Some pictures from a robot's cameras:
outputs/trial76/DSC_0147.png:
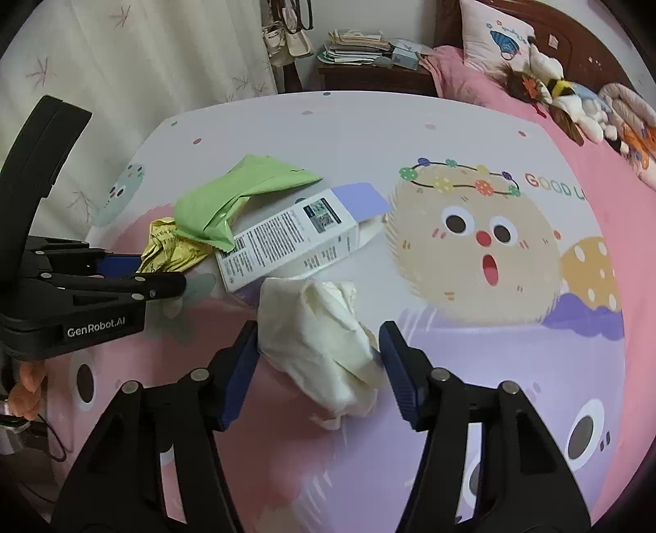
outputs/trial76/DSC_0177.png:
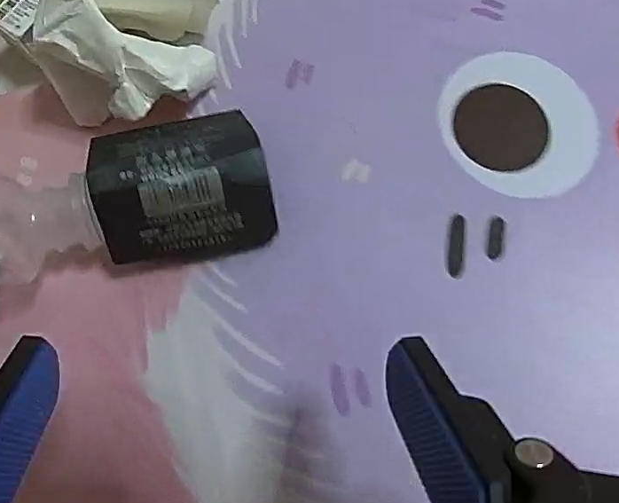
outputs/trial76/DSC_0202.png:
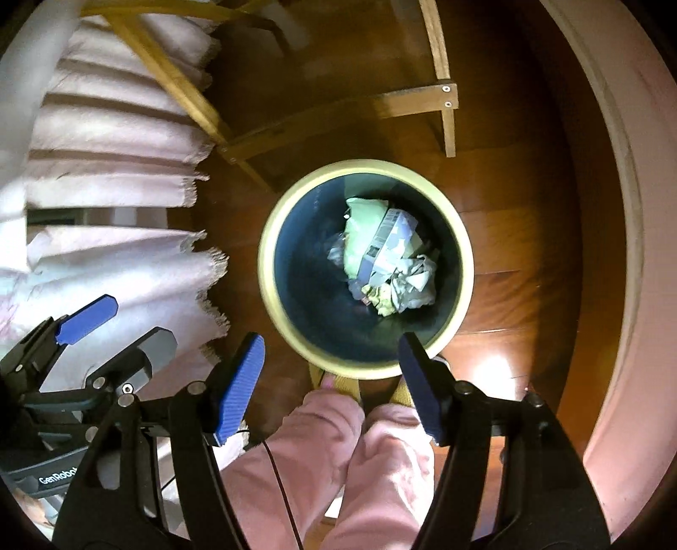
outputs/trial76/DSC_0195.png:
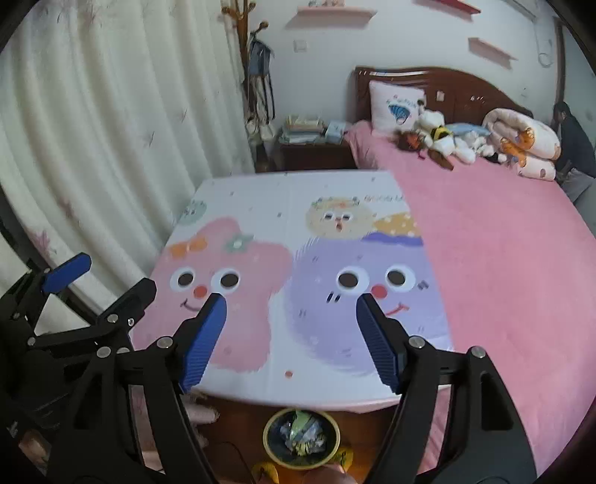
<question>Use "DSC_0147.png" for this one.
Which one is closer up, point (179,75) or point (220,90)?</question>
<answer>point (179,75)</answer>
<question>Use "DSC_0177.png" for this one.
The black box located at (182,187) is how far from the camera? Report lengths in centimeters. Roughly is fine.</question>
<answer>19</answer>
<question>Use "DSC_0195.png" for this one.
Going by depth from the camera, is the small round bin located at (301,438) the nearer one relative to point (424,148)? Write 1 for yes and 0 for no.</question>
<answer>1</answer>
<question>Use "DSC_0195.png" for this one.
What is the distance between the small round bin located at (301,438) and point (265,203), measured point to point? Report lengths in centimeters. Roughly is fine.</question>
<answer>88</answer>
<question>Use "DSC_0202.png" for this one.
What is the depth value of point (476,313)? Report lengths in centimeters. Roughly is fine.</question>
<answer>51</answer>
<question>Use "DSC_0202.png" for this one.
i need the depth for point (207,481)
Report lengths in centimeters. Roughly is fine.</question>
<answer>4</answer>
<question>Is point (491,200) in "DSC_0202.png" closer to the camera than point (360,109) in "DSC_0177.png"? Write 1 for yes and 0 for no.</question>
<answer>0</answer>
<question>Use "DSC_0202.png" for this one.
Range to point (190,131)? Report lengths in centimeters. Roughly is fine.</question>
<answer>55</answer>
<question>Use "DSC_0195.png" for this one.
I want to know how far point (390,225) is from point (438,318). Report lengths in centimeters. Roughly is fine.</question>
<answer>31</answer>
